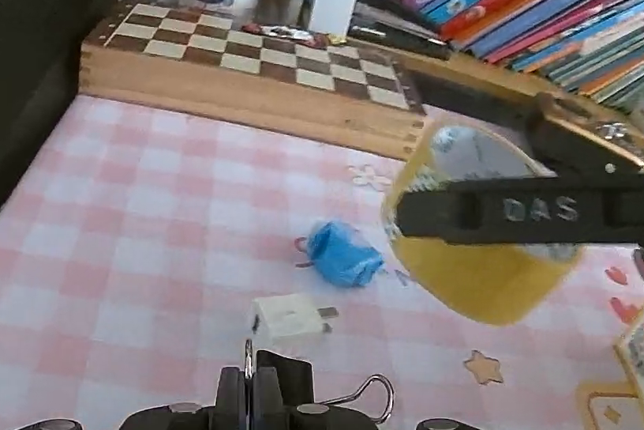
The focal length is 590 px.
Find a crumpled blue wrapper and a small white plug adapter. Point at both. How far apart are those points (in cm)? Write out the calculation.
Crumpled blue wrapper: pixel (343, 257), depth ≈ 34.0 cm
Small white plug adapter: pixel (292, 320), depth ≈ 28.5 cm
Difference across the image ≈ 4.5 cm
Depth difference = 34.0 - 28.5 = 5.5 cm
Straight-line distance = √(difference across the image² + depth difference²) = √(4.5² + 5.5²) = 7.1 cm
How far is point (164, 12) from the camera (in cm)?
52.9
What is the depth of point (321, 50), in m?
0.527
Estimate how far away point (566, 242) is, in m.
0.143
